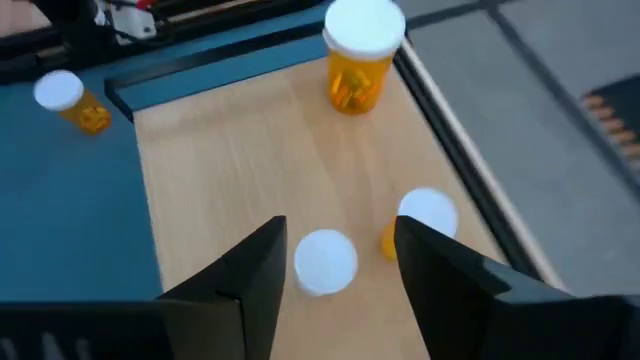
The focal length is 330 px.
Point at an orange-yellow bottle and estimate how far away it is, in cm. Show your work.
Pixel: (63, 95)
Opposite edges: (61, 115), (86, 90)
Span in pixels = √((86 - 61)² + (115 - 90)²) = 35 px
Actual span ≈ 3.9 cm
Distance = focal length · actual span / span in pixels = 330 · 3.9 / 35 = 36.8 cm
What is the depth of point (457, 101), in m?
1.37
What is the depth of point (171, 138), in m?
0.23
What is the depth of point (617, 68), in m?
1.44
